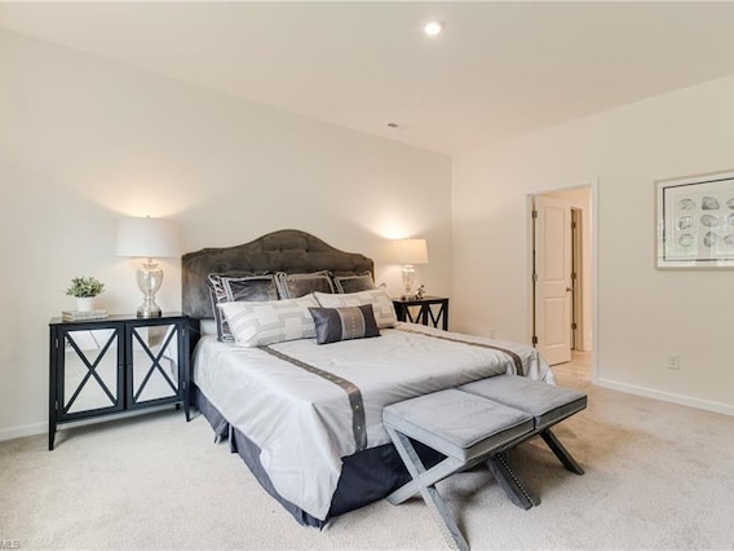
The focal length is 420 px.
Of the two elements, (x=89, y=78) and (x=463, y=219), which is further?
(x=463, y=219)

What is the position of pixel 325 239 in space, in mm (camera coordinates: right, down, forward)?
(-418, -355, 4180)

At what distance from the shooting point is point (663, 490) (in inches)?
79.6

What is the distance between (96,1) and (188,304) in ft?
6.59

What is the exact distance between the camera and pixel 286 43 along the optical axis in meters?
2.74

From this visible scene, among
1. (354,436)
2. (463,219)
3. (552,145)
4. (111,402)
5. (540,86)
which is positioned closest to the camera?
(354,436)

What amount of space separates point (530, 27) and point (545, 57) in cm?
41

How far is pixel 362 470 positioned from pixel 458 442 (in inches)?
21.2

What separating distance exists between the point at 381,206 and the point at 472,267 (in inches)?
55.0

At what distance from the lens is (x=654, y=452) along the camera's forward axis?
96.8 inches

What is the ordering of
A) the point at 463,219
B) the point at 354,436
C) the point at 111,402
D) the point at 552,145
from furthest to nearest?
1. the point at 463,219
2. the point at 552,145
3. the point at 111,402
4. the point at 354,436

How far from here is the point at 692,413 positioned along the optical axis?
10.4ft

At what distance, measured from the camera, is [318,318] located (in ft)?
9.62

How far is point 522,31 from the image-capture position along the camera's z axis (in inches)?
100

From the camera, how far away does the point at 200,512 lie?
1893 millimetres

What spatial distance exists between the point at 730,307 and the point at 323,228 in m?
3.47

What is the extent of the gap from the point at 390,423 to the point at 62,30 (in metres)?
3.15

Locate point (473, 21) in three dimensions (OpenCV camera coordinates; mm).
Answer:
(636, -1510, 2460)

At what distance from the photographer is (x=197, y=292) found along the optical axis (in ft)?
11.0

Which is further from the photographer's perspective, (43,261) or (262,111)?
(262,111)

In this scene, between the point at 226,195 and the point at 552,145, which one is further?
the point at 552,145

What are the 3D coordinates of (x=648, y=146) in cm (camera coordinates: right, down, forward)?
(243, -111, 353)

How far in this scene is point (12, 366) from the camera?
9.05 ft
